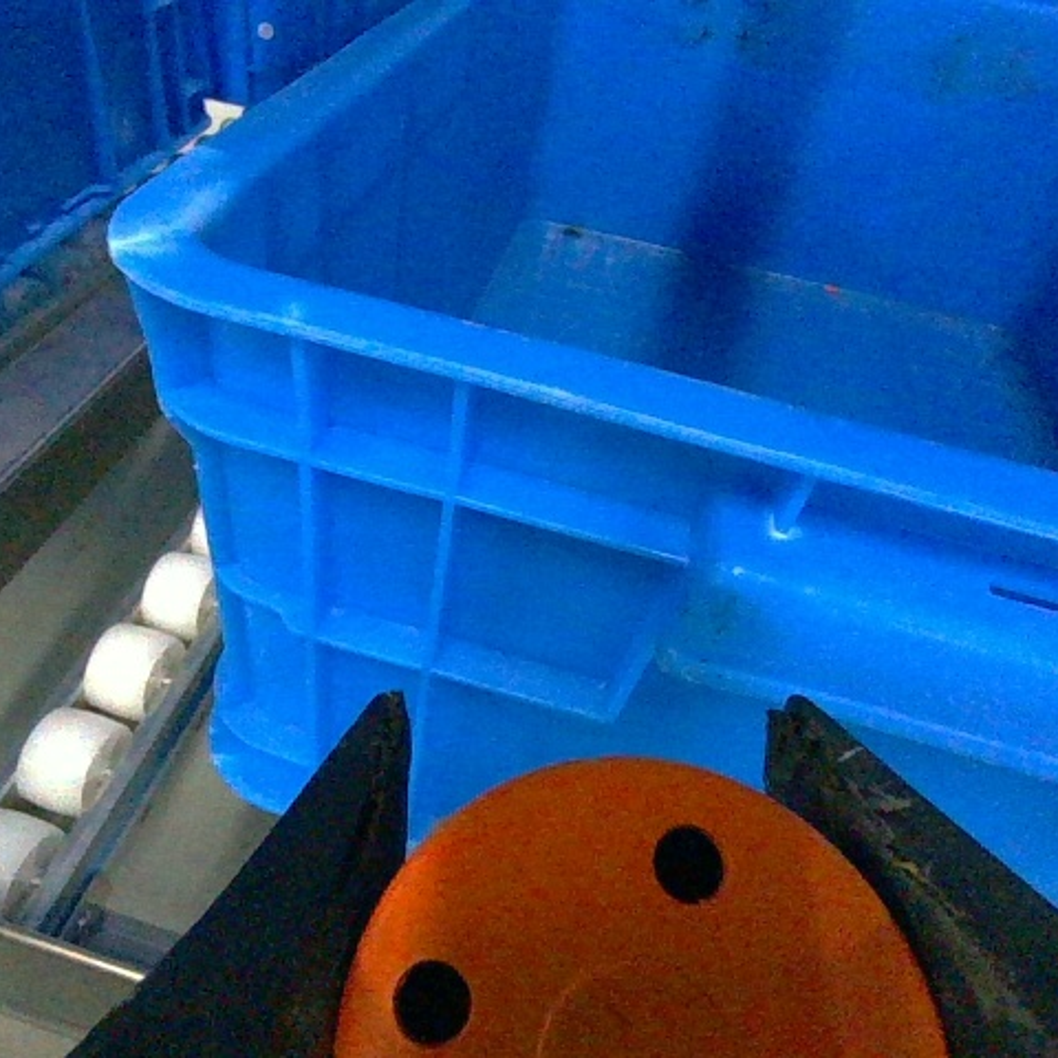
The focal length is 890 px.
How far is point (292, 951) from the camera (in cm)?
6.5
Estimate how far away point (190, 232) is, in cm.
15.6
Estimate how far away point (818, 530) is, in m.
0.133
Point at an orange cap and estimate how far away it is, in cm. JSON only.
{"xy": [640, 937], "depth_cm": 6.6}
